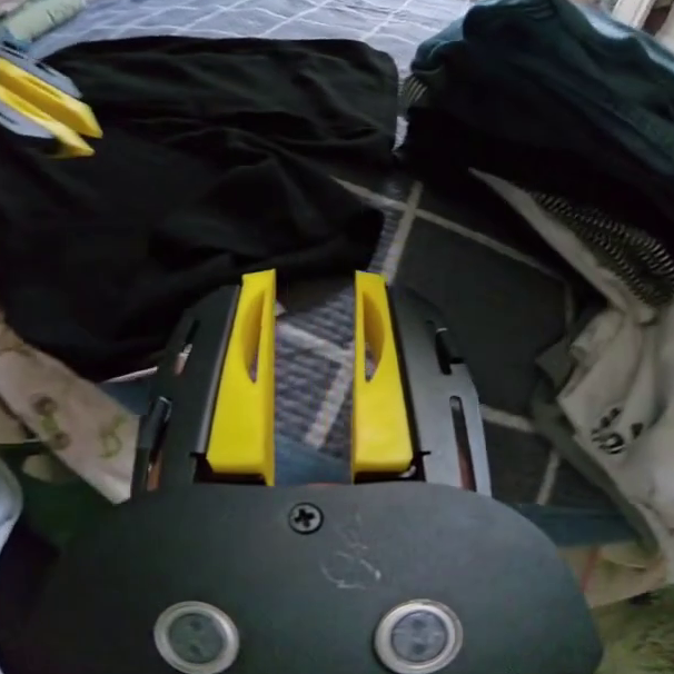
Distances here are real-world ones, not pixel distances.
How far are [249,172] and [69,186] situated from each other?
0.745 ft

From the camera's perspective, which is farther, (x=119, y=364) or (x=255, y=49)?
(x=255, y=49)

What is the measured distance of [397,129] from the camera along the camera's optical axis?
340mm

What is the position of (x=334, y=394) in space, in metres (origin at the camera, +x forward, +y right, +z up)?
(0.236, -0.002, -0.043)

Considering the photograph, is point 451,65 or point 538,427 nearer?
point 451,65

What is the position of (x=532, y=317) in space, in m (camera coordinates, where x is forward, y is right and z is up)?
(0.273, 0.191, 0.013)

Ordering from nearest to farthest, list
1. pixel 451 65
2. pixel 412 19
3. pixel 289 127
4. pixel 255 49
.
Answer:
pixel 451 65 → pixel 289 127 → pixel 255 49 → pixel 412 19

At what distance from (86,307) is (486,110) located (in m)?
0.37

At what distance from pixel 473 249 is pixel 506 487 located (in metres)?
0.22

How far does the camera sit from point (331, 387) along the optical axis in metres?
0.24

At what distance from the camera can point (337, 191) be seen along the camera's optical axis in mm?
285

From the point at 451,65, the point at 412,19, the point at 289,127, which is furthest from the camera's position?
the point at 412,19

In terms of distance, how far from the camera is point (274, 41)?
38.2cm

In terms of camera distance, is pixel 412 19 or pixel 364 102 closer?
pixel 364 102

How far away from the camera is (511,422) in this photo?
0.783 ft

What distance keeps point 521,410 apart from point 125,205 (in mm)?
427

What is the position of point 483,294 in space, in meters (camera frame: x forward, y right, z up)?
(0.276, 0.139, 0.037)

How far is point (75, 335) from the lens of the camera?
21.4 cm

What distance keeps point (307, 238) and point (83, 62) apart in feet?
2.12

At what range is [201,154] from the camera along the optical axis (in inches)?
11.41

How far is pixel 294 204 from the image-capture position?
0.28 m

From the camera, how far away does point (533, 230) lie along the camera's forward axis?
261mm

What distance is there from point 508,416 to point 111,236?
1.311 ft
